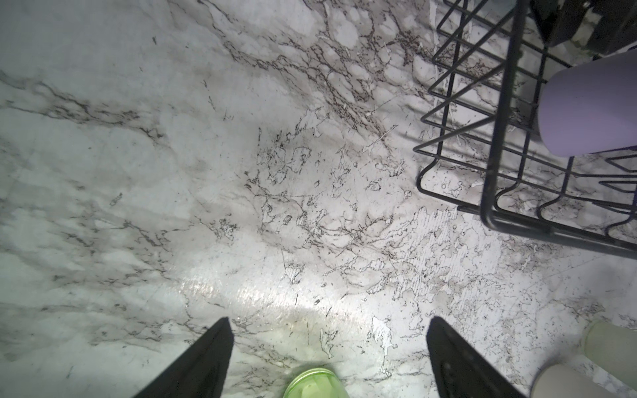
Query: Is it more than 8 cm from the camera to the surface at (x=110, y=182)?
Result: yep
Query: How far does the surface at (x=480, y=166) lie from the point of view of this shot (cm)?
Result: about 25.0 cm
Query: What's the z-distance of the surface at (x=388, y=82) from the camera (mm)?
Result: about 214 mm
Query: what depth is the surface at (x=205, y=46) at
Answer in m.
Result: about 0.170 m
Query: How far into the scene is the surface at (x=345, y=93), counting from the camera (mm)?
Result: about 204 mm
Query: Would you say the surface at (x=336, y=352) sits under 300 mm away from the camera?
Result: yep
